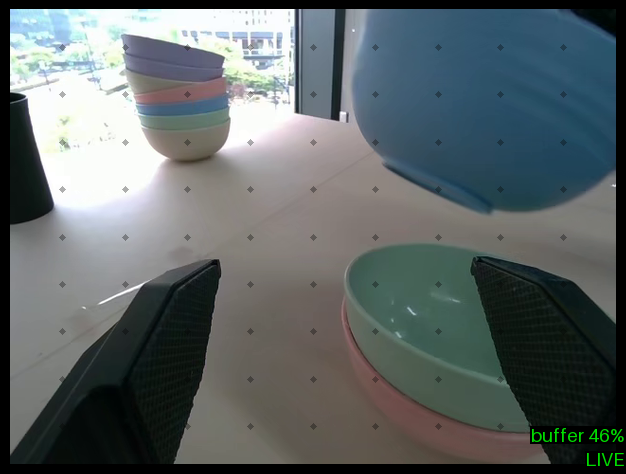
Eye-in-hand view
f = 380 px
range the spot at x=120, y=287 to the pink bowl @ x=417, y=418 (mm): 250
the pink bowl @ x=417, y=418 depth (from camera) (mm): 165
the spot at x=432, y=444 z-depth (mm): 173
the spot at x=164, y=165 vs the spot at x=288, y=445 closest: spot at x=288, y=445
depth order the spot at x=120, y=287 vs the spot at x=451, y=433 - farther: spot at x=120, y=287
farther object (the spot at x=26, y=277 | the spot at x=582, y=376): spot at x=26, y=277
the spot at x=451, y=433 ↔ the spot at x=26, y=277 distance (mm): 343
